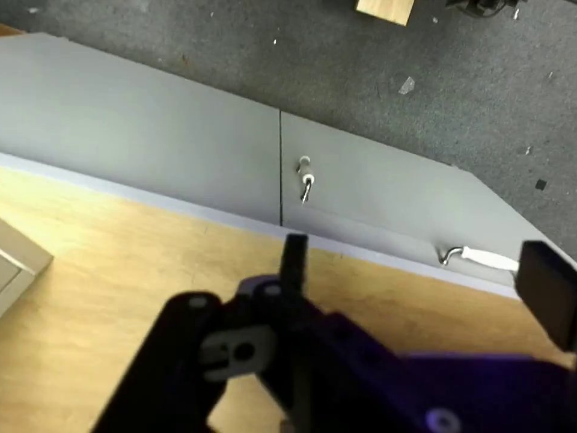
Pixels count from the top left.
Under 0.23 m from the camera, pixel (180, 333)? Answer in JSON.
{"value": true}
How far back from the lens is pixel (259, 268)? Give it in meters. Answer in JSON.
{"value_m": 0.47}
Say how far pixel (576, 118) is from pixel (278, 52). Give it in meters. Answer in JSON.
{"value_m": 0.92}
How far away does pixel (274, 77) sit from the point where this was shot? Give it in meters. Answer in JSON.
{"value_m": 1.29}
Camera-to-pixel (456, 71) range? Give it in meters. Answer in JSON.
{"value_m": 1.25}
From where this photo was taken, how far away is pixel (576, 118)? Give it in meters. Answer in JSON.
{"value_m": 1.29}
